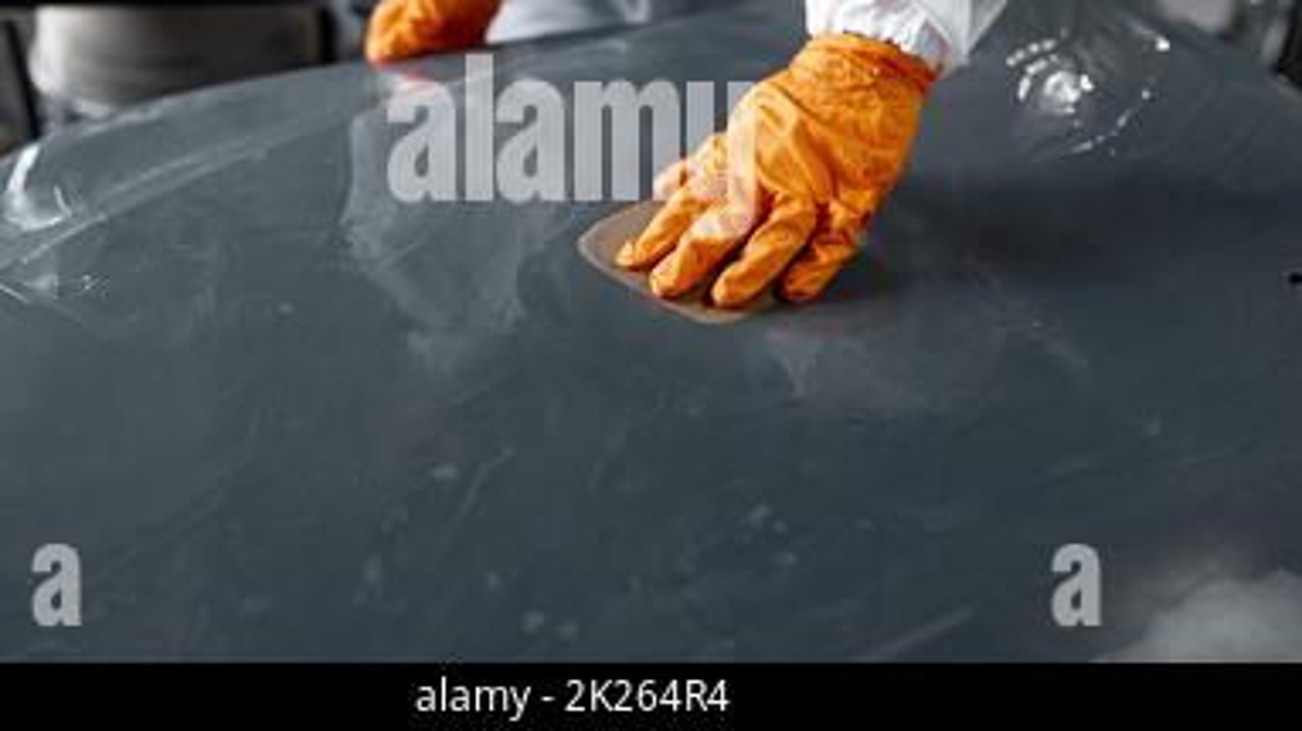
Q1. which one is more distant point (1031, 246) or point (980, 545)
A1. Farther: point (1031, 246)

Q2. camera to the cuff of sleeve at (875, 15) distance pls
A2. Maybe 1.38 m.

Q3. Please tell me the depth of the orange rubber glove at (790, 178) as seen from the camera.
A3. 1.36 m from the camera.

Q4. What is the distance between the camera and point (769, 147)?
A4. That's 1.37 m.

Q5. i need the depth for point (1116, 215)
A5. Roughly 1.40 m from the viewpoint.

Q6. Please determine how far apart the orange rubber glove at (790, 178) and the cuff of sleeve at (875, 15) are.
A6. Straight line: 0.12 m.

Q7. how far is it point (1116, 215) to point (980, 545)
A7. Around 0.29 m, point to point.

